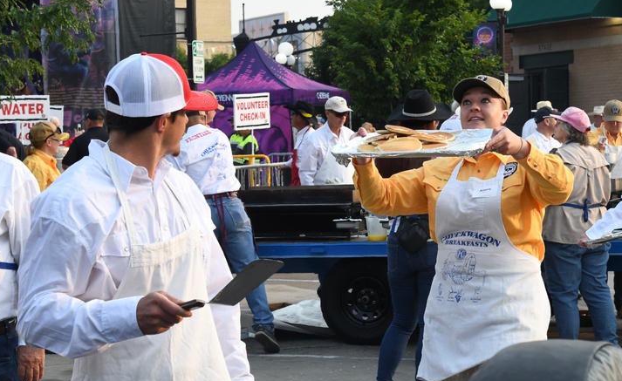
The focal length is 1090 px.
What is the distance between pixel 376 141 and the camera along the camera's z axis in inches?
194

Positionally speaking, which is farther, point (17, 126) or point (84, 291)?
point (17, 126)

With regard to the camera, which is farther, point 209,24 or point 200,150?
point 209,24

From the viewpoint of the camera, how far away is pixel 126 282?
3.15 meters

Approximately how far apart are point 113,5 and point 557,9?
1380 centimetres

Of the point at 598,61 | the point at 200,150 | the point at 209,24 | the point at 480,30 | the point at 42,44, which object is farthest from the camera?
the point at 209,24

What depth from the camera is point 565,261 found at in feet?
26.7

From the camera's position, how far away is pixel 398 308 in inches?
255

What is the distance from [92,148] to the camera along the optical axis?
10.7 feet

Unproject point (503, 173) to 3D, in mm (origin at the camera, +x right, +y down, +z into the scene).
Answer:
(865, -74, 4892)

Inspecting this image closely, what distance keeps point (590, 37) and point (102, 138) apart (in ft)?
79.0

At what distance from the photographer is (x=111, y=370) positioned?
125 inches

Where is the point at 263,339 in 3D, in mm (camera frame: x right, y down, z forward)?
(-400, 1266, 9268)

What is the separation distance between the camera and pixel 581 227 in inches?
319

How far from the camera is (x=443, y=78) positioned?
29.6 meters

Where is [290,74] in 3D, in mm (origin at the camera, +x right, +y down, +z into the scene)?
(-462, -2678, 25285)

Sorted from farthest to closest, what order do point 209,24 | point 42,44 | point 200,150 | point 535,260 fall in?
point 209,24, point 42,44, point 200,150, point 535,260

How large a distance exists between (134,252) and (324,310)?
6463 millimetres

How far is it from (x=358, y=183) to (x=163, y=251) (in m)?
1.98

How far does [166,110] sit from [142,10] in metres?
26.3

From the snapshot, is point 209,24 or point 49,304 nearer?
point 49,304

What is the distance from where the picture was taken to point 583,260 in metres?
8.38

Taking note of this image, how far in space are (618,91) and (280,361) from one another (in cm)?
2383
